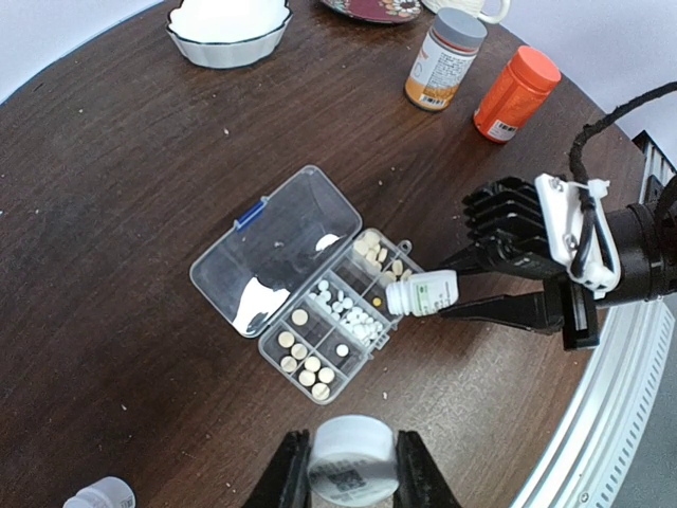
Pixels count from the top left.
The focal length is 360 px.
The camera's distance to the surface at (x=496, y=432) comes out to 0.255 m.
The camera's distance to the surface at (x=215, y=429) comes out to 0.221 m.
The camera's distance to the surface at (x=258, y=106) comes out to 0.322 m.
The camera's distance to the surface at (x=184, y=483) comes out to 0.202 m.
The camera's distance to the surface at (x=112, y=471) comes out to 0.191 m.
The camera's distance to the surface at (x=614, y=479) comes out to 0.251 m.
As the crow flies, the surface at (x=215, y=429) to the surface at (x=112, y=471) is 0.092 m.
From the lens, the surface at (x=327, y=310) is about 0.261 m away.
